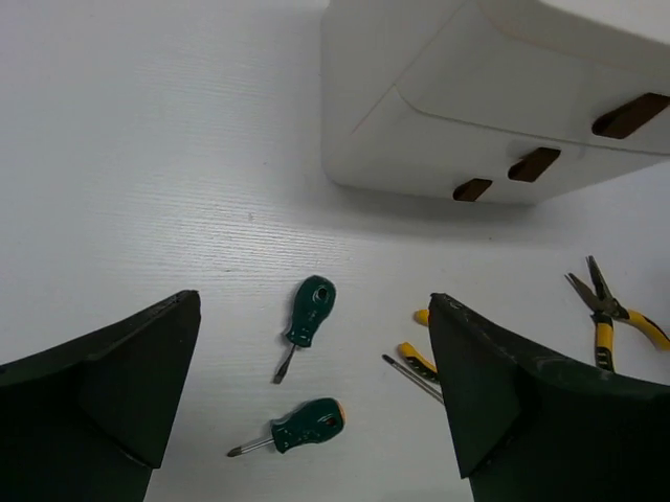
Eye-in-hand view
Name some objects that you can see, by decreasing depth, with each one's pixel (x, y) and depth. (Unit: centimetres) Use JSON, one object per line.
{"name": "yellow black pliers", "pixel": [605, 307], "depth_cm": 46.7}
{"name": "green screwdriver", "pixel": [314, 300], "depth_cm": 34.6}
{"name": "green screwdriver", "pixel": [319, 420], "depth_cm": 33.3}
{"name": "white plastic box", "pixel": [481, 100], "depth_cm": 24.0}

